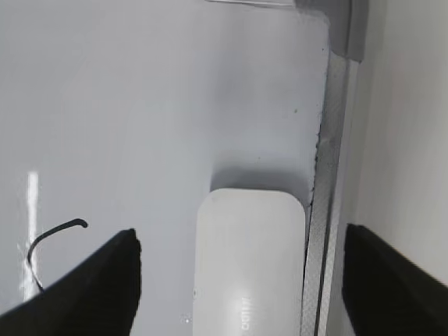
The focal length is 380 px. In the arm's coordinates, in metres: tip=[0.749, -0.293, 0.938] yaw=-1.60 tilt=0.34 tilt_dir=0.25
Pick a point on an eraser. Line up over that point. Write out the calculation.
Eraser: pixel (245, 284)
Where the gripper would land: (254, 194)
Error right in the image ≈ -0.006 m
Error up in the image ≈ -0.059 m
Image right, in the arm's axes = (cos(yaw), sin(yaw)) = (cos(-1.60), sin(-1.60)) = (-0.029, -1.000)
Image up, in the arm's axes = (-sin(yaw), cos(yaw)) = (1.000, -0.029)
Move = error right × image right + error up × image up = -0.006 × (-0.029, -1.000) + (-0.059) × (1.000, -0.029) = (-0.059, 0.008) m
Target = tip + move = (0.749, -0.293) + (-0.059, 0.008) = (0.690, -0.285) m
Distance to move = √((-0.059)² + 0.008²) = 0.060 m
Lined up before moving (within 0.02 m)? 0.060 ≥ 0.02, so no
